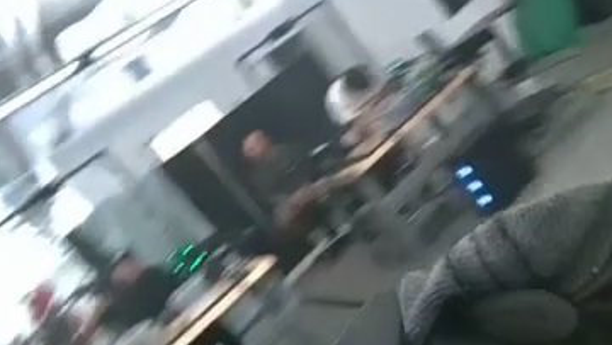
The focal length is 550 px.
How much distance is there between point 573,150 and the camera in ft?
11.712

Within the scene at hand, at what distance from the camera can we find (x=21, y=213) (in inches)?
142.38

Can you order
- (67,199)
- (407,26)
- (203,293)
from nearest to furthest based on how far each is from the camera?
(203,293)
(67,199)
(407,26)

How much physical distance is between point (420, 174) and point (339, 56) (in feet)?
3.607

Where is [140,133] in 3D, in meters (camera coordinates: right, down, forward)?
(-1.105, -0.254, 3.858)

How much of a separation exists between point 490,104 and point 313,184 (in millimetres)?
1444

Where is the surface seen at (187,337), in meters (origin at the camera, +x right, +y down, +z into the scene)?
(-0.621, 0.875, 2.910)

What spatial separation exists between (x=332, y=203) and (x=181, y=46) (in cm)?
151.4

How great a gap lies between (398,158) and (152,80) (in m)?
1.764

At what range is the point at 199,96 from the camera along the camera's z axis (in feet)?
13.036

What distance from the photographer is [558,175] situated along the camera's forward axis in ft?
11.142

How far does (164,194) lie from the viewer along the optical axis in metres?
3.800

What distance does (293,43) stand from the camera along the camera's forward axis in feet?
13.555

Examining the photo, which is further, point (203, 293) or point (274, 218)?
point (274, 218)

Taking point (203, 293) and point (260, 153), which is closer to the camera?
point (203, 293)

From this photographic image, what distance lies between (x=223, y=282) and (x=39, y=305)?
1208 mm

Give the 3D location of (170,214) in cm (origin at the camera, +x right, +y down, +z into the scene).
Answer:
(-89.6, 29.2, 377.4)

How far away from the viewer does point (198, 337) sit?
3048 millimetres

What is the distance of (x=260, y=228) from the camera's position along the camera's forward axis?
12.634 feet

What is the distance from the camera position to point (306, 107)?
13.322 feet

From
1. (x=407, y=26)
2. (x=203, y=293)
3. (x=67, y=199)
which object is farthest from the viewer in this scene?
(x=407, y=26)

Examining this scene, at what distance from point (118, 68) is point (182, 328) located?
1865 mm
